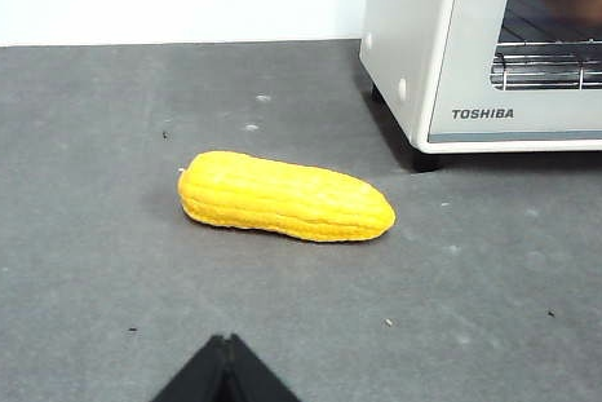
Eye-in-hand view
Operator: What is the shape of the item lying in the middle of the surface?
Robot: Elongated, with rounded, tapering ends
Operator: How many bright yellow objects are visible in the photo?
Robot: There is one bright yellow object.
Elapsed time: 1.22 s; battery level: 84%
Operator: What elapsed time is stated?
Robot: The stated elapsed time is 1.22 s.
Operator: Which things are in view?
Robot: Corn cob, Toshiba toaster oven, grey surface, dark gripper tip
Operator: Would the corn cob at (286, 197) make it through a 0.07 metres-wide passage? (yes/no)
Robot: yes
